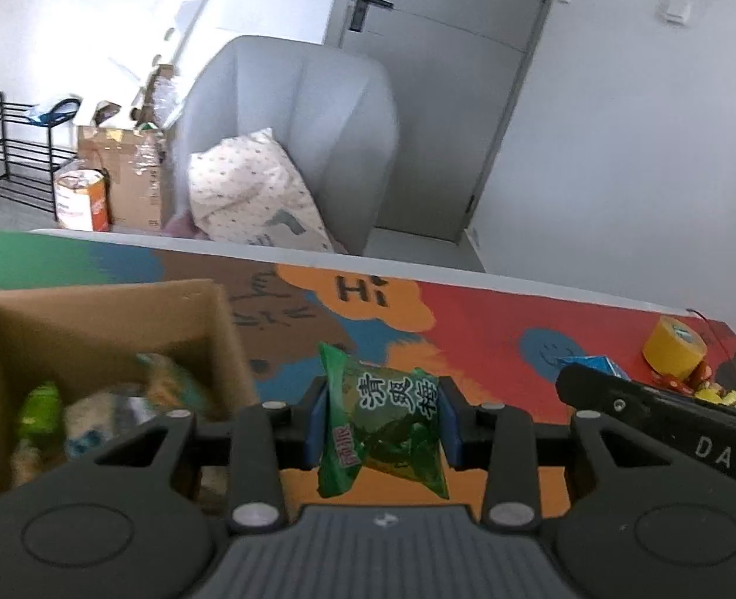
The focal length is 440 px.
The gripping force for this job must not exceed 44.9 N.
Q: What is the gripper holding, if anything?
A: A small green packet
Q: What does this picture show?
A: A black gripper holds a small packet over a colourful painted table beside a cardboard box, with a grey chair and a door behind.
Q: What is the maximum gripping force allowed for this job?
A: The maximum gripping force allowed is 44.9 N.
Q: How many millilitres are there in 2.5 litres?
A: 2,500 millilitres
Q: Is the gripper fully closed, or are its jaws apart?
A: Its jaws are partly open, held apart by the item between them.
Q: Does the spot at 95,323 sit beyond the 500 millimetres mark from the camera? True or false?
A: False.
